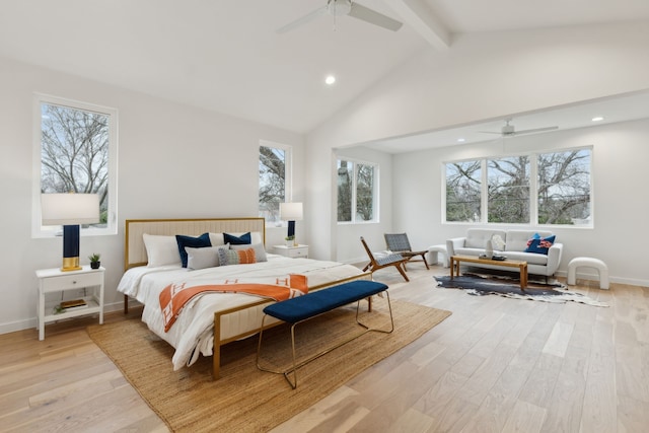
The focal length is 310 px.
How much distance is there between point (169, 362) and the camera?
8.53 ft

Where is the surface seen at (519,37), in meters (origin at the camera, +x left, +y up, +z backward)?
(-2.28, 2.10, -3.65)

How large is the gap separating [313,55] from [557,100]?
9.63ft

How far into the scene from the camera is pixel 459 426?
1.84m

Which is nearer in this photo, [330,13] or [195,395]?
[195,395]

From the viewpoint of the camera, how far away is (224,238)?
4336 millimetres

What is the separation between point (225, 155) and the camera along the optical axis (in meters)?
4.96

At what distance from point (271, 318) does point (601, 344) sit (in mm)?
3081

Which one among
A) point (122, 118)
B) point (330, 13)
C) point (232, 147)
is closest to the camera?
point (330, 13)

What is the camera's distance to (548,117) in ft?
16.6

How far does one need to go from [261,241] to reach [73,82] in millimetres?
2966

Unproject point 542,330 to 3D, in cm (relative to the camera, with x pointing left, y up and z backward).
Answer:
(-227, -119, -327)

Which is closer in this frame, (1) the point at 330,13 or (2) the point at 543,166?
(1) the point at 330,13

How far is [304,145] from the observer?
6.19m

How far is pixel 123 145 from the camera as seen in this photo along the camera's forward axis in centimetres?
391

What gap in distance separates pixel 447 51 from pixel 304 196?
11.0 feet

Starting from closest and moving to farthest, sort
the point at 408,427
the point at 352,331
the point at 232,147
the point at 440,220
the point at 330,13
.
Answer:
the point at 408,427
the point at 330,13
the point at 352,331
the point at 232,147
the point at 440,220

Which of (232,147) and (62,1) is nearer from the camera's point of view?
(62,1)

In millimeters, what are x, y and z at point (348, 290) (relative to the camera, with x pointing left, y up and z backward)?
(-230, -716, -3025)

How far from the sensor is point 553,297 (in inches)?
173

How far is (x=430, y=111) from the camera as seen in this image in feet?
14.3

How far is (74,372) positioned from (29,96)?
289 centimetres

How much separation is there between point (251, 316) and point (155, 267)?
180cm
